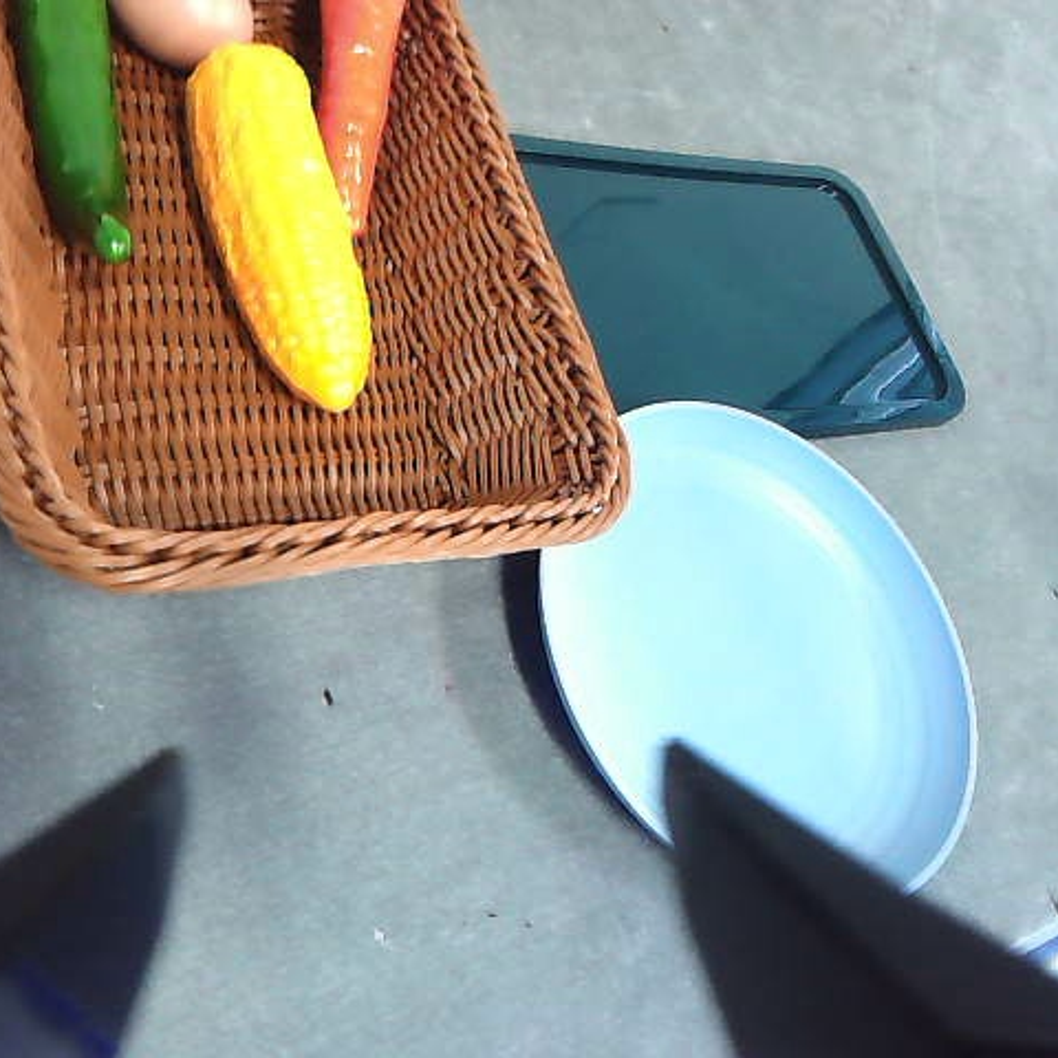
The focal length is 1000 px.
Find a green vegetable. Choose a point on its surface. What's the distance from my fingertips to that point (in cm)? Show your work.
Where the fingertips would meet: pixel (434, 770), depth ≈ 12.3 cm
Green vegetable: pixel (69, 113), depth ≈ 33.0 cm
Forward = object depth - fingertip depth = 33.0 - 12.3 = 20.7 cm
Right of the fingertips ≈ -11.8 cm
Down from the fingertips ≈ -16.6 cm
Total distance = √(forward² + right² + down²) = √(20.7² + (-11.8)² + (-16.6)²) = 29.0 cm
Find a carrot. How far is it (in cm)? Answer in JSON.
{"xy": [355, 91], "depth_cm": 37.5}
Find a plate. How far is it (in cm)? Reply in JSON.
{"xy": [763, 640], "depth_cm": 40.7}
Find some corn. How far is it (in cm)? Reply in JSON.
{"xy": [281, 221], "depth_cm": 32.4}
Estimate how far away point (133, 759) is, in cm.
28.8
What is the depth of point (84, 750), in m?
0.283
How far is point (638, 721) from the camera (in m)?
0.363
